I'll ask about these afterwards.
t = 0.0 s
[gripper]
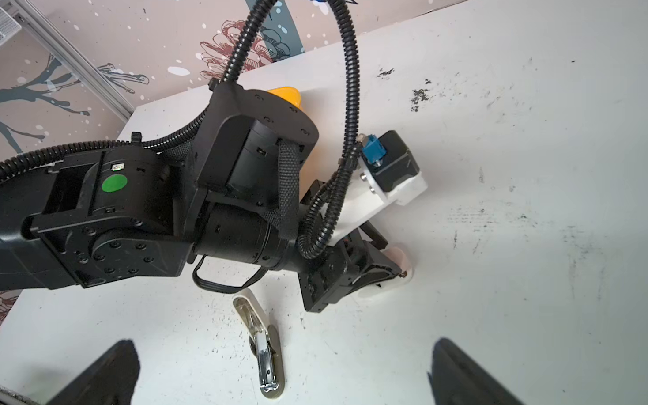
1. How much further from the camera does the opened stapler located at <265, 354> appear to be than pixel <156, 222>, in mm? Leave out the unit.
168
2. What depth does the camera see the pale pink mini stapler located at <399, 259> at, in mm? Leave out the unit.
329
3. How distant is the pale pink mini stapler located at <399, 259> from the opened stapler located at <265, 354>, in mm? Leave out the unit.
176
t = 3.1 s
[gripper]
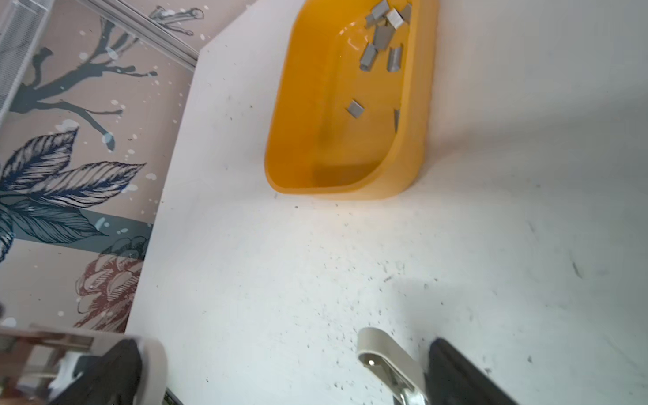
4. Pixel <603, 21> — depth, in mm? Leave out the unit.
225
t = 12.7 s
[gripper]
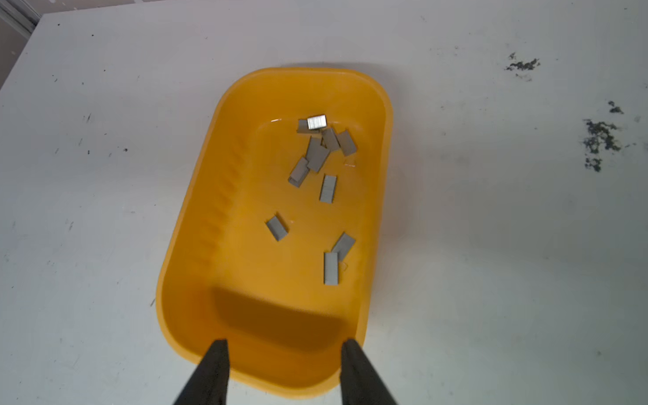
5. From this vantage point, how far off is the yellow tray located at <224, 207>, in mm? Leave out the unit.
295
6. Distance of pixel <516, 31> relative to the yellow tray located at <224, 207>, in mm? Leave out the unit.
350
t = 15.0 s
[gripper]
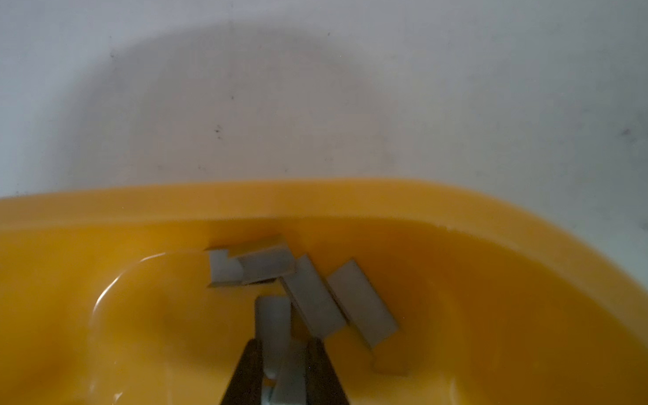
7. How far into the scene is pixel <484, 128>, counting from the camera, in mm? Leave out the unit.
109
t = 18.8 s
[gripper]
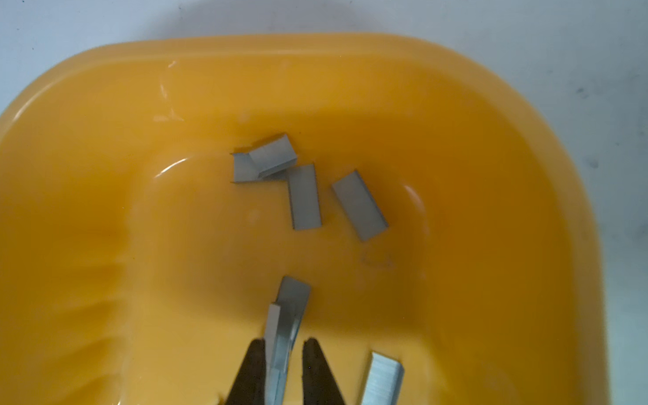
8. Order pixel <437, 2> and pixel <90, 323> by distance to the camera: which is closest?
pixel <90, 323>
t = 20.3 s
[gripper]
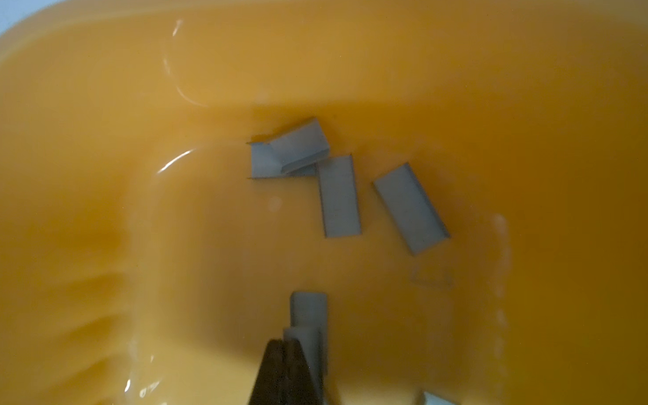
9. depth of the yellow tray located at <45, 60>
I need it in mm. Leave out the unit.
56
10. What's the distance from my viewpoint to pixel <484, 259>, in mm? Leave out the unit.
103
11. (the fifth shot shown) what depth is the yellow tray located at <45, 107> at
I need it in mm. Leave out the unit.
77
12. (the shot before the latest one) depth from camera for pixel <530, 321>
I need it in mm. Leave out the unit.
81
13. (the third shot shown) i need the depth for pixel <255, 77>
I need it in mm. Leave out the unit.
278
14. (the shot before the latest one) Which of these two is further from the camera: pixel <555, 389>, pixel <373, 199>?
pixel <373, 199>
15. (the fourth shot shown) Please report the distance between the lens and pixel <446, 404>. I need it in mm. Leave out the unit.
107
